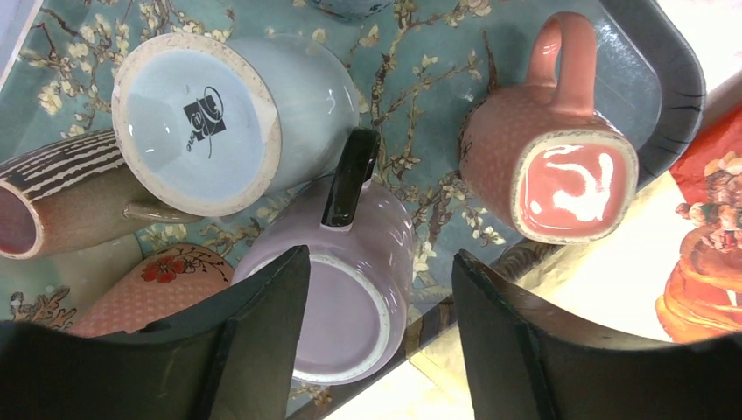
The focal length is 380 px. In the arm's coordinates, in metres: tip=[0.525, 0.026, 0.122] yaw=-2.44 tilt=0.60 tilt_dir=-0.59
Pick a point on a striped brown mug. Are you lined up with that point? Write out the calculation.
Striped brown mug: at (75, 201)
Going straight down, the gripper lands at: (389, 231)
Offset right in the picture ≈ -0.154 m
Offset up in the picture ≈ 0.012 m
Picture right, in the arm's axes = (cos(yaw), sin(yaw)) = (cos(-2.44), sin(-2.44)) = (-0.764, -0.645)
Picture up, in the arm's axes = (-sin(yaw), cos(yaw)) = (0.645, -0.764)
Move = offset right × picture right + offset up × picture up = -0.154 × (-0.764, -0.645) + 0.012 × (0.645, -0.764) = (0.125, 0.090) m
New position = tip + move = (0.525, 0.026) + (0.125, 0.090) = (0.650, 0.116) m
Length of the move = √(0.125² + 0.090²) = 0.154 m
Lined up (within 0.02 m)? 0.154 ≥ 0.02, so no
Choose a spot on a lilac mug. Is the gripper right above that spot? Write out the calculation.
Lilac mug: at (346, 218)
Going straight down, the gripper lands at: (389, 231)
Offset right in the picture ≈ -0.016 m
Offset up in the picture ≈ 0.010 m
Picture right, in the arm's axes = (cos(yaw), sin(yaw)) = (cos(-2.44), sin(-2.44)) = (-0.764, -0.645)
Picture up, in the arm's axes = (-sin(yaw), cos(yaw)) = (0.645, -0.764)
Move = offset right × picture right + offset up × picture up = -0.016 × (-0.764, -0.645) + 0.010 × (0.645, -0.764) = (0.019, 0.003) m
New position = tip + move = (0.525, 0.026) + (0.019, 0.003) = (0.544, 0.029) m
Length of the move = √(0.019² + 0.003²) = 0.019 m
Lined up (within 0.02 m)? 0.019 < 0.02, so yes
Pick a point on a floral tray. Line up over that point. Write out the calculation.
Floral tray: at (410, 52)
Going straight down, the gripper lands at: (389, 231)
Offset right in the picture ≈ 0.001 m
Offset up in the picture ≈ 0.084 m
Picture right, in the arm's axes = (cos(yaw), sin(yaw)) = (cos(-2.44), sin(-2.44)) = (-0.764, -0.645)
Picture up, in the arm's axes = (-sin(yaw), cos(yaw)) = (0.645, -0.764)
Move = offset right × picture right + offset up × picture up = 0.001 × (-0.764, -0.645) + 0.084 × (0.645, -0.764) = (0.053, -0.065) m
New position = tip + move = (0.525, 0.026) + (0.053, -0.065) = (0.578, -0.039) m
Length of the move = √(0.053² + (-0.065)²) = 0.084 m
Lined up before moving (within 0.02 m)? 0.084 ≥ 0.02, so no
